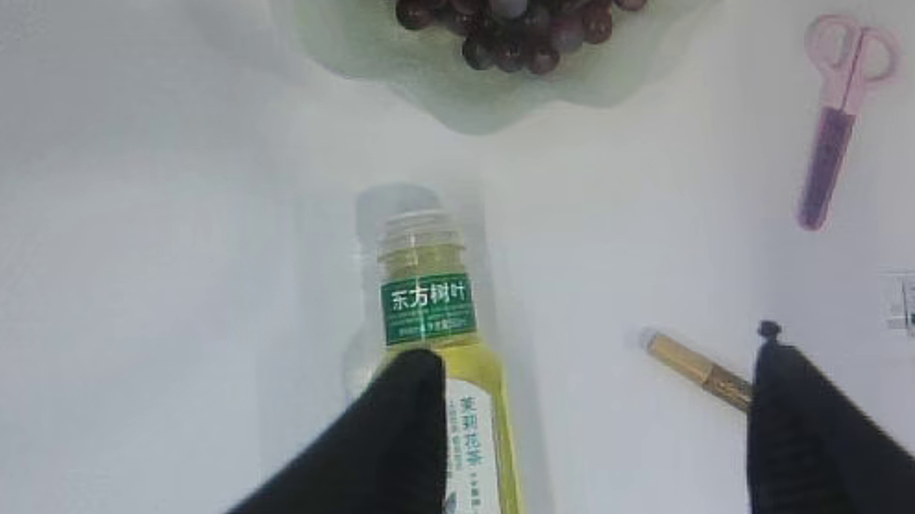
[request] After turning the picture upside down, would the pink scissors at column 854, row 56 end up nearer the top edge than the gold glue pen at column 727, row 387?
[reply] no
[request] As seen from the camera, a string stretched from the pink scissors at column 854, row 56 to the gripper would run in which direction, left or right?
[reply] left
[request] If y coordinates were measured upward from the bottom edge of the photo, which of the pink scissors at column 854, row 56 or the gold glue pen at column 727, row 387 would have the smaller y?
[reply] the gold glue pen
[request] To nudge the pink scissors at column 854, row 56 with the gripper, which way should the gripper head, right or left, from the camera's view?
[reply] right
